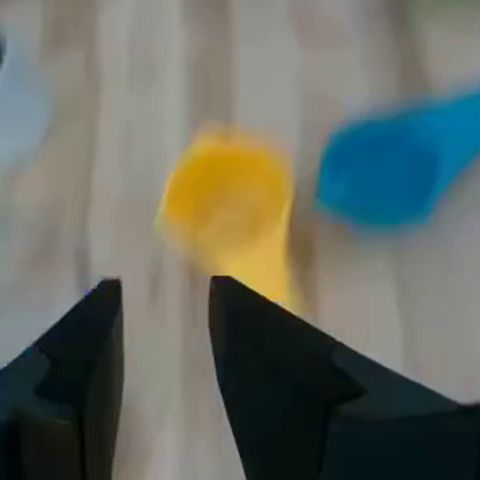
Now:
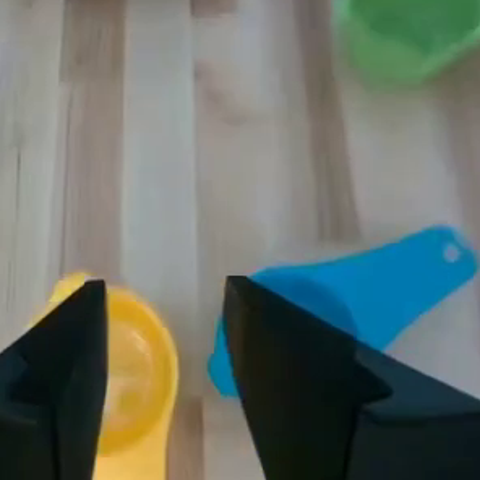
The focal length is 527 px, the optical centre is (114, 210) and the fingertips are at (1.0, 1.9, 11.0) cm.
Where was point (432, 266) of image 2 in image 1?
out of view
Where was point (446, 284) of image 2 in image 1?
out of view
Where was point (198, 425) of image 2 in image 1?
[308, 256]
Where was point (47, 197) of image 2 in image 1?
[175, 104]
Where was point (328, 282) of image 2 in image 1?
[410, 125]
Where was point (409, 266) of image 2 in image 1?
[479, 110]
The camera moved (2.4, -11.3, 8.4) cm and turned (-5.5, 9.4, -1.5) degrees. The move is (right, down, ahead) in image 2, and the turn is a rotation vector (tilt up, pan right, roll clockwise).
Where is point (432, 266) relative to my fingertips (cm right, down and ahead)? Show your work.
Match in image 1: out of view, so can't triangulate
Depth ≈ 24.9 cm
Right of the camera ≈ 15.2 cm
Down from the camera ≈ 2.7 cm
Offset = (right, down, depth) − fingertips = (15.2, 2.7, 24.9) − (1.0, 1.9, 11.0) = (14.2, 0.8, 13.9) cm
Between the fingers? no
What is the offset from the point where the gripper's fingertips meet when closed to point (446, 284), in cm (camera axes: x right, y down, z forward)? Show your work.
Match in image 1: out of view, so can't triangulate
Depth ≈ 24.5 cm
Right of the camera ≈ 15.6 cm
Down from the camera ≈ 3.5 cm
Offset = (right, down, depth) − fingertips = (15.6, 3.5, 24.5) − (1.0, 1.9, 11.0) = (14.6, 1.6, 13.5) cm
Between the fingers? no
